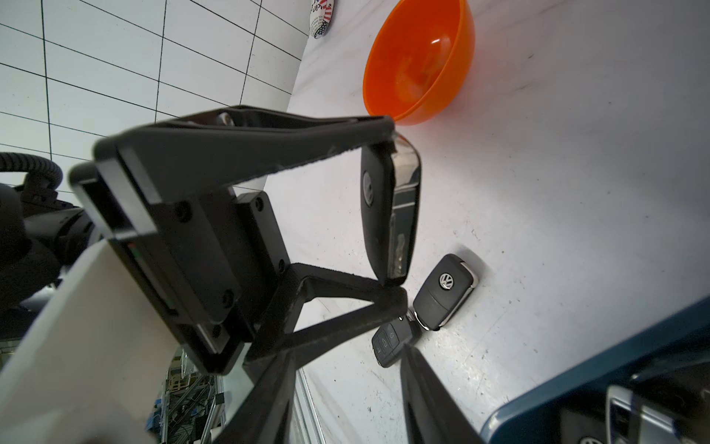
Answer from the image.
How long is it, the black car key at [452, 281]?
(1) 7 millimetres
(2) 31 millimetres
(3) 67 millimetres
(4) 15 millimetres
3

Please tell me the depth of the black car key at [452, 281] as seen from the camera.
(1) 208 millimetres
(2) 97 millimetres
1

